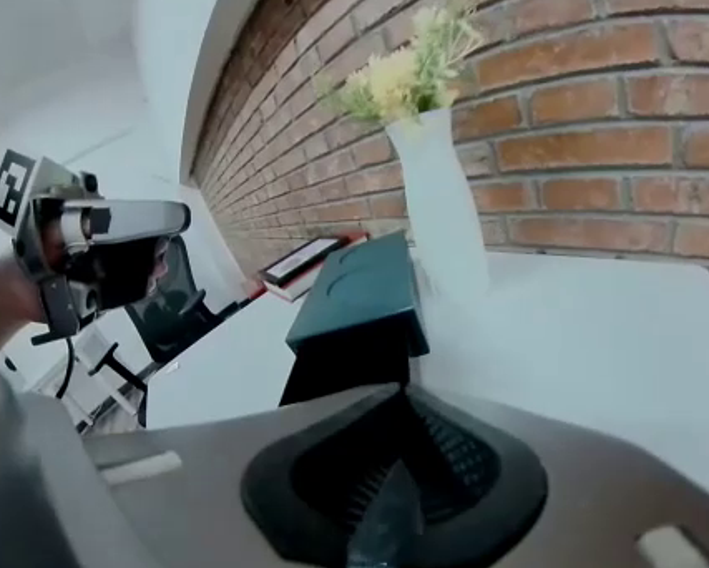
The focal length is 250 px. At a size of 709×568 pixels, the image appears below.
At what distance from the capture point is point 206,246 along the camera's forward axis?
247.0 cm

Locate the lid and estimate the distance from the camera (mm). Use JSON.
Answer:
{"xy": [357, 291], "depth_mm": 317}

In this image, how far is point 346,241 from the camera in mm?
604

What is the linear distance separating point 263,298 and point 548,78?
2.267 ft

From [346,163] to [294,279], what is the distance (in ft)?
0.933

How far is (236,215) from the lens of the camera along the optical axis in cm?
155.3

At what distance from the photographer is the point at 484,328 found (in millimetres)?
263

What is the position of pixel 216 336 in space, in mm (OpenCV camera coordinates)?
(-310, 118, 546)

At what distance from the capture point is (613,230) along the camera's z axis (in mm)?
217

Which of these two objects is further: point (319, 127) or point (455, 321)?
point (319, 127)

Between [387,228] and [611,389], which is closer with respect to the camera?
[611,389]

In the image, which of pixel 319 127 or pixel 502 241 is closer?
pixel 502 241

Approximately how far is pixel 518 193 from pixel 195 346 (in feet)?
2.324

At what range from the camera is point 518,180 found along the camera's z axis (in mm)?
287

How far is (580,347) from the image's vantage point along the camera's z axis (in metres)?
0.179

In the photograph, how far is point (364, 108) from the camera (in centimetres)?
24.0

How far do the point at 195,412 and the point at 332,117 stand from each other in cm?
60.5

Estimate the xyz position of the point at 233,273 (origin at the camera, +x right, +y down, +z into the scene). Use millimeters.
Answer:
(-1309, -102, 2660)
